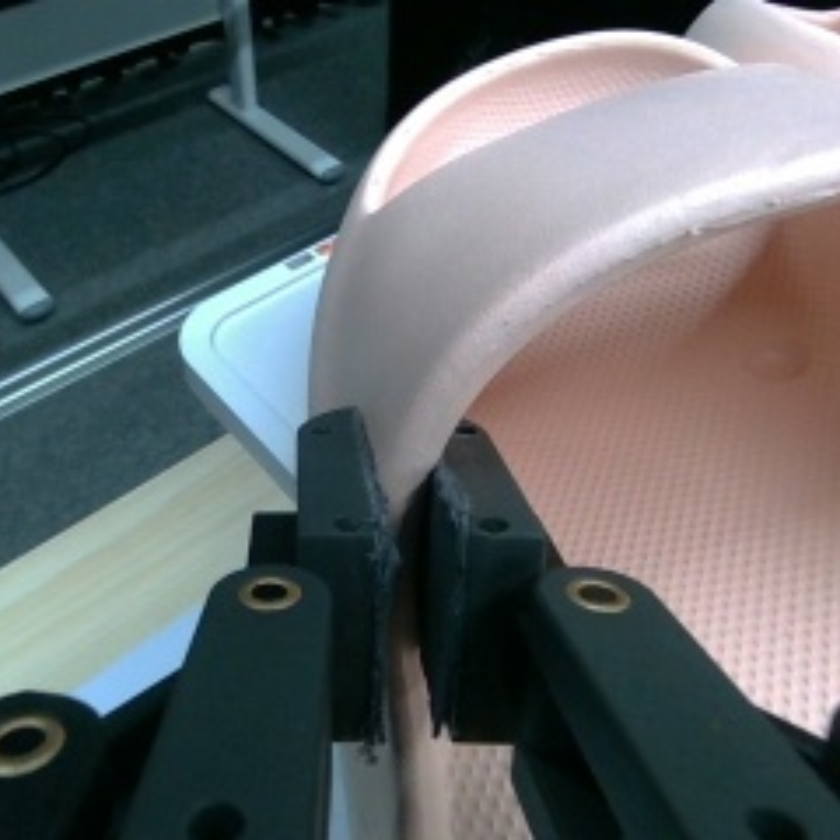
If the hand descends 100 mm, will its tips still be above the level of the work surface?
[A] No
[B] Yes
[B] Yes

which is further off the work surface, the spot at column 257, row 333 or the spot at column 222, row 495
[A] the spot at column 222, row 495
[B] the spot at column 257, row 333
[B] the spot at column 257, row 333

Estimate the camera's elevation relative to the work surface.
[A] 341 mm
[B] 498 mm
[A] 341 mm

